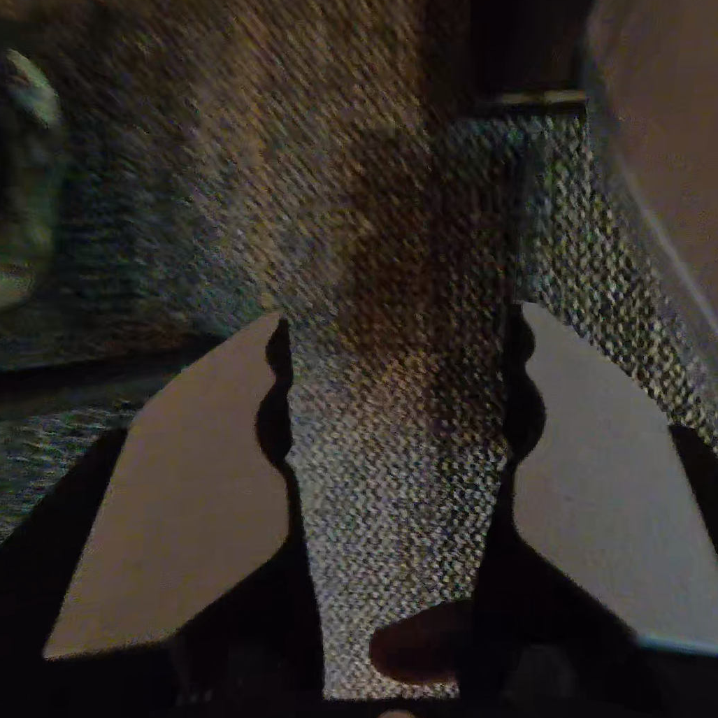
### camera to pixel (148, 305) distance pls
Use inches. Return JSON.
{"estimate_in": 17.0}

### camera to pixel (23, 98) distance pls
Use inches. Return JSON.
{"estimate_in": 13.1}

### camera to pixel (96, 109) distance pls
Use inches. Return JSON.
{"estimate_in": 16.7}

### camera to pixel (166, 24) distance pls
Use inches. Return JSON.
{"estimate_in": 15.9}

### camera to pixel (31, 217) distance pls
Use inches. Return JSON.
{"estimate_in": 12.2}

### camera to pixel (253, 285) distance pls
Use inches. Return JSON.
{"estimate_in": 16.1}

### How far is pixel (110, 87) from where the picture was taken? Use inches. Return JSON.
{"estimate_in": 16.5}

